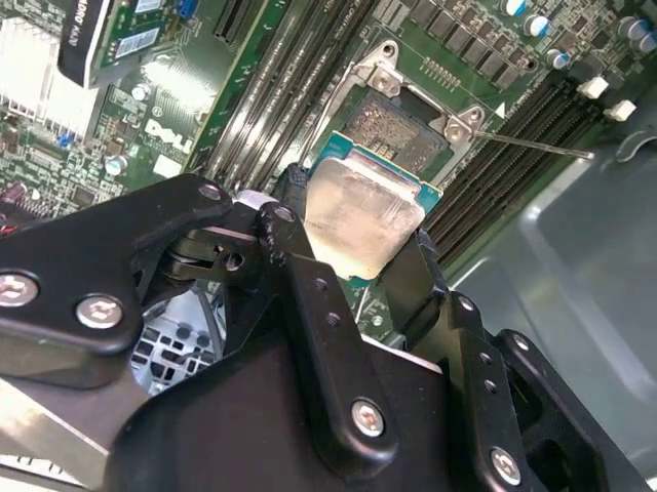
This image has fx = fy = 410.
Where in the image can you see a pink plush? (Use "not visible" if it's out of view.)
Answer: not visible
Pixel (314,342): less than 6 inches from camera?
Answer: Yes
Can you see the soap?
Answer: No
Where in the image do you see the cpu, and how far from the camera (in inches)? (Use "not visible" if it's out of view.)
Answer: (363,217), 6 inches
